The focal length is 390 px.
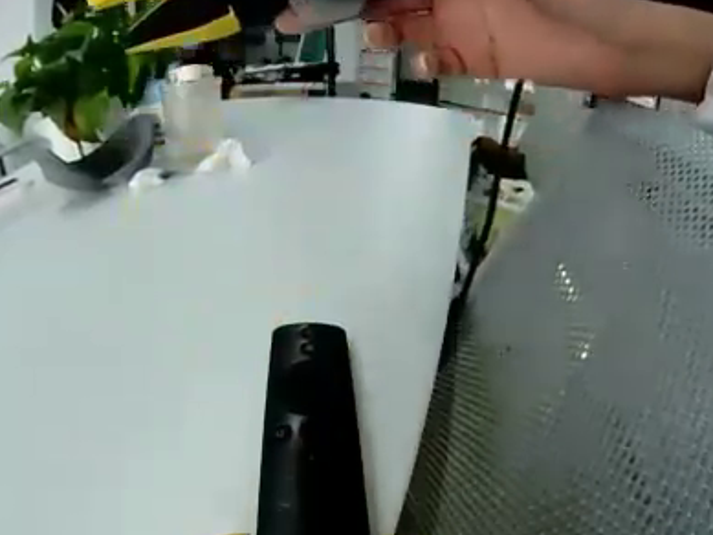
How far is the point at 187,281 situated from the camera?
0.819 feet

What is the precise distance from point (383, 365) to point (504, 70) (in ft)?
0.550

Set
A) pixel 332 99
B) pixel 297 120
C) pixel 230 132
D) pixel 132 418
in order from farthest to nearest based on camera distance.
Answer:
pixel 332 99 > pixel 297 120 > pixel 230 132 > pixel 132 418

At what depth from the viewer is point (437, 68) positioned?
0.173 metres

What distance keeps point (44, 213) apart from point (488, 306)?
530 millimetres

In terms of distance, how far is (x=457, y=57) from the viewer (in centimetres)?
17.1

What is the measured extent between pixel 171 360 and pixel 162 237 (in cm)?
16.3

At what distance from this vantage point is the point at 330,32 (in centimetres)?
147.2

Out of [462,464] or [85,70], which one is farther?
[85,70]

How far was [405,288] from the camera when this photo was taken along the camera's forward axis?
0.252 m

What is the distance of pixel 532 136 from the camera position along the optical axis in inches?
46.15

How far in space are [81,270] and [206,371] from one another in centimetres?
18.1

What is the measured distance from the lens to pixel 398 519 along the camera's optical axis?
119 millimetres

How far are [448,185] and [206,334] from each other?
1.127ft

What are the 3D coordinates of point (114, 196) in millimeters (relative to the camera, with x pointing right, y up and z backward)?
(-297, 103, -416)

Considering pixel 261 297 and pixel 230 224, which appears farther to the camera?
pixel 230 224

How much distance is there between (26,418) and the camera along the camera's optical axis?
13.6cm

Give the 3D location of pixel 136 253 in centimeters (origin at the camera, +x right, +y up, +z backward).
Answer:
(-17.9, 1.8, -28.3)

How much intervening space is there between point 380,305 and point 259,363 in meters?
0.084

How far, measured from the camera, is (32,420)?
0.136 m

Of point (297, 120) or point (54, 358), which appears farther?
point (297, 120)

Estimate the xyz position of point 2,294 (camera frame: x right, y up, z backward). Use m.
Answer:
(-0.305, -0.004, -0.234)

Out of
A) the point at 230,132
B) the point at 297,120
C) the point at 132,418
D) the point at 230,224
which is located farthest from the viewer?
the point at 297,120
